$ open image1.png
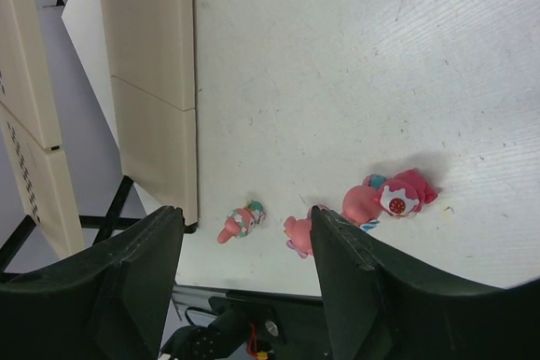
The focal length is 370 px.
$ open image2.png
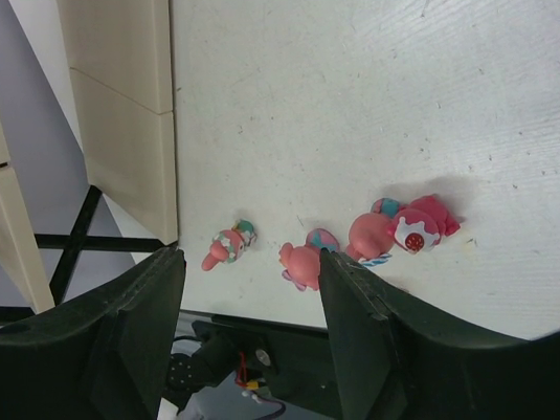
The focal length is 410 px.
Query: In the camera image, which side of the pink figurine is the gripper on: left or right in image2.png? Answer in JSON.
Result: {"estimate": "left"}
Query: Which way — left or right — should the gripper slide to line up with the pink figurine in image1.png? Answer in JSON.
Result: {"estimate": "right"}
